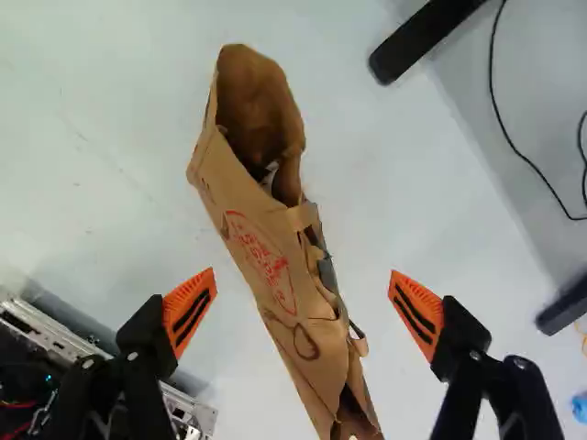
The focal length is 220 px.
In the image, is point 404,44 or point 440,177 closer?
point 404,44

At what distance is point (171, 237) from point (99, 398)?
40.0cm

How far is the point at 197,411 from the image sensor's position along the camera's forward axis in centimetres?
49.6

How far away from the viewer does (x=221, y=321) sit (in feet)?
1.708

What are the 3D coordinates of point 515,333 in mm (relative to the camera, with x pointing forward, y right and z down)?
(639, 637, 309)

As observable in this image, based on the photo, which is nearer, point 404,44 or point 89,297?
point 404,44

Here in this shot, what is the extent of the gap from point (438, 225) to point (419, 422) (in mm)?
647

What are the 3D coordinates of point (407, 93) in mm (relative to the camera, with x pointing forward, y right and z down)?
(430, 209, -272)

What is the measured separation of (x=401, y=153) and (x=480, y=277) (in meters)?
0.401

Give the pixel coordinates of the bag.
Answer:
[267, 265]

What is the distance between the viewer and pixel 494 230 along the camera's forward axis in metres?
0.537

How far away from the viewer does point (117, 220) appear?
43.1 cm

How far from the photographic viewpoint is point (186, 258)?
46.8 centimetres

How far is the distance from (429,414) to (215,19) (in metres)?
1.141

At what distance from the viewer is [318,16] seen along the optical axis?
37.9cm

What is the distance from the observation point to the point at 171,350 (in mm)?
120

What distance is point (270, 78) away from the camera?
16.5 centimetres

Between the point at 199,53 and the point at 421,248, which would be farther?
the point at 421,248
